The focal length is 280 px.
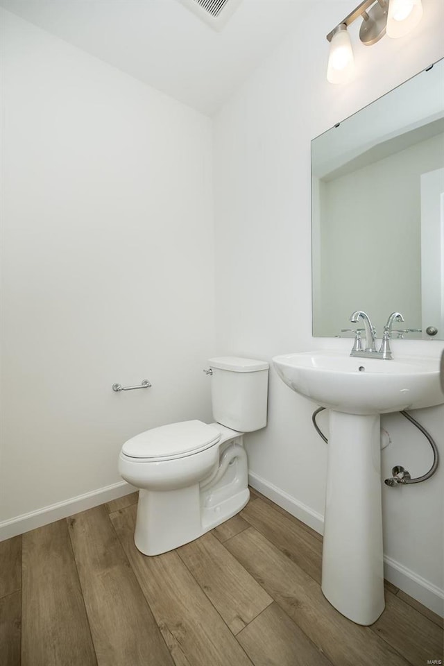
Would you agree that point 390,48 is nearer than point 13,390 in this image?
Yes

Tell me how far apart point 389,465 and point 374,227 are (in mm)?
921

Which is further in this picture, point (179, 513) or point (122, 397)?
point (122, 397)

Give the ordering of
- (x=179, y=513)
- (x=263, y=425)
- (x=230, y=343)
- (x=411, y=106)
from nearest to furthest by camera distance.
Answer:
(x=411, y=106) → (x=179, y=513) → (x=263, y=425) → (x=230, y=343)

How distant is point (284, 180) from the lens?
1.42 metres

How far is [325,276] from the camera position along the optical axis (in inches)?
50.1

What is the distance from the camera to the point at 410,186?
1.01 metres

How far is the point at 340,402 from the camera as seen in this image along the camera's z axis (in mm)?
834

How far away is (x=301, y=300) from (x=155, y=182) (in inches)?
45.3

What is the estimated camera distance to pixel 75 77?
1.44 meters

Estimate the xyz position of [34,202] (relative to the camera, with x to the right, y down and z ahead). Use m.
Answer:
(-0.90, -0.63, 1.34)

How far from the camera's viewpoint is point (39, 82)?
134 centimetres

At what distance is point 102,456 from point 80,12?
85.0 inches

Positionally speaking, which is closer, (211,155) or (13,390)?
(13,390)

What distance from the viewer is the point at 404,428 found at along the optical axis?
1006 mm

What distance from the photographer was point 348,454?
92cm

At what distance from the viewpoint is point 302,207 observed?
4.42 ft

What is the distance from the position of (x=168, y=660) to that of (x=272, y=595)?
387 mm

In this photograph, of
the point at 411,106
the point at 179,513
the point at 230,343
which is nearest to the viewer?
the point at 411,106

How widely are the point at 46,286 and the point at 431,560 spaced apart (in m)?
1.90

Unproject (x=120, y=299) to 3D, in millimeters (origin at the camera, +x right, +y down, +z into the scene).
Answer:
(-576, -191, 1588)

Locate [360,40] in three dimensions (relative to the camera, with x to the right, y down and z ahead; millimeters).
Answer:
(532, -1124, 1077)

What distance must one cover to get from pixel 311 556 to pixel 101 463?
1123 millimetres
